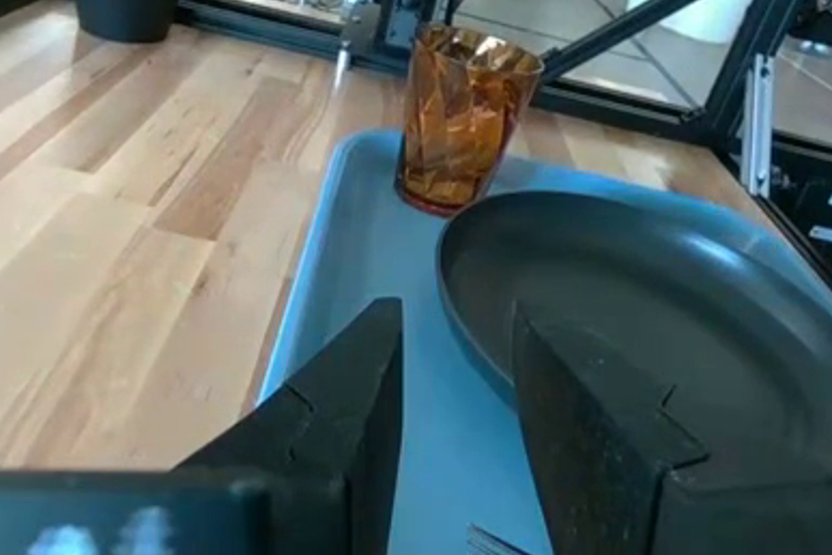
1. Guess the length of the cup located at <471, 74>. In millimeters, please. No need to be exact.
roughly 128mm
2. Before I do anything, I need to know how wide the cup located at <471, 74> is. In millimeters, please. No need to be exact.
roughly 75mm
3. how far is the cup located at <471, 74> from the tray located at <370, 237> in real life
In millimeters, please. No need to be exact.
roughly 124mm
